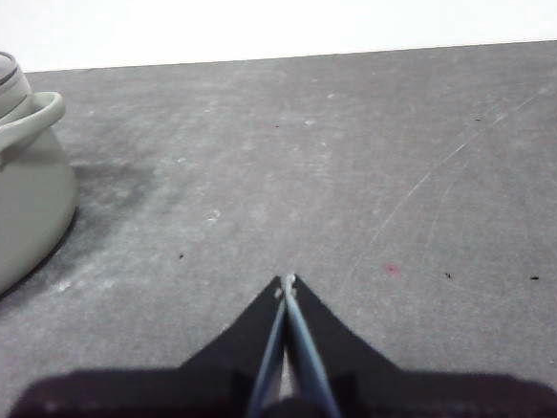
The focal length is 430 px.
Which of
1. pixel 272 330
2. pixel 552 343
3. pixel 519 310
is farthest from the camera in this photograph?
pixel 519 310

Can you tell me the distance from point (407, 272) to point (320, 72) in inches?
17.76

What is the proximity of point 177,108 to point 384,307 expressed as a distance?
443mm

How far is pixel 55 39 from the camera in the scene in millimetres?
829

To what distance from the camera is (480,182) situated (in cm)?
36.8

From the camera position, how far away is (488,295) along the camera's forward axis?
0.269 m

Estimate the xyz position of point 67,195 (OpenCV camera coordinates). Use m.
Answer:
(-0.171, -0.011, 0.354)

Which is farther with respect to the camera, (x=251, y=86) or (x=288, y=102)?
(x=251, y=86)

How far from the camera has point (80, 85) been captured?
2.469 feet

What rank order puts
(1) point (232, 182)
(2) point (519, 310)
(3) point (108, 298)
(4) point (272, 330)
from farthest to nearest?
(1) point (232, 182) → (3) point (108, 298) → (2) point (519, 310) → (4) point (272, 330)

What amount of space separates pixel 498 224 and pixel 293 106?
316 mm

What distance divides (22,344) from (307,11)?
2.083 feet

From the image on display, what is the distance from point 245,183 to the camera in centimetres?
41.8

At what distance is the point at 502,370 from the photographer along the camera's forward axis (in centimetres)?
22.7

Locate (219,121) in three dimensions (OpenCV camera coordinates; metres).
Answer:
(-0.076, -0.113, 0.555)

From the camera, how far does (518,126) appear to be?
442 millimetres

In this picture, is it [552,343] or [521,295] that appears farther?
[521,295]

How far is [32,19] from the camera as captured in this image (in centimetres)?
81.3

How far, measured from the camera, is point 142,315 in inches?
11.51

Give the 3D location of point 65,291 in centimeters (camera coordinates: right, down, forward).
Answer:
(-15.6, 6.0, 32.1)

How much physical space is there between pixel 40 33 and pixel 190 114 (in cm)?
46.3

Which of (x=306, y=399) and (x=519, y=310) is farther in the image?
(x=519, y=310)

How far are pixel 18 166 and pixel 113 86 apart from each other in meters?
0.475
